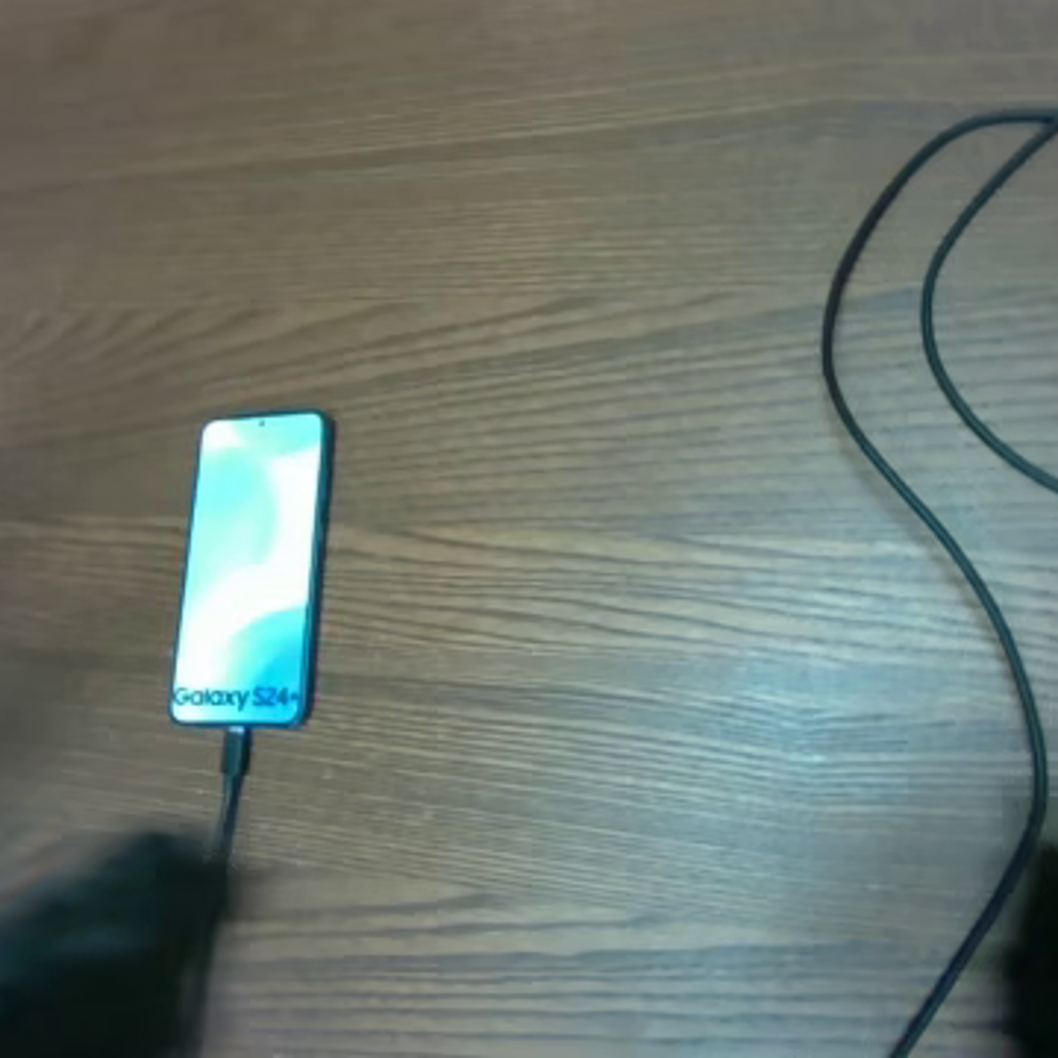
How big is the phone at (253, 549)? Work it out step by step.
Actual size ≈ 15.6 cm
Edge pixels: (239, 725), (265, 415)
Size in pixels = √((265 - 239)² + (725 - 415)²) = 311 px
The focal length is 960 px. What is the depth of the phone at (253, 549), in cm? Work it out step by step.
Distance = focal length · actual size / size in pixels = 960 · 15.6 / 311 = 48.2 cm
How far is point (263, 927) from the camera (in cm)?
43.9
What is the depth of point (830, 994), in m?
0.377
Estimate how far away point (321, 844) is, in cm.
44.1
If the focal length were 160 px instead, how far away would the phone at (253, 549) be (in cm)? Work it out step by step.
Distance = focal length · actual size / size in pixels = 160 · 15.6 / 311 = 8.0 cm
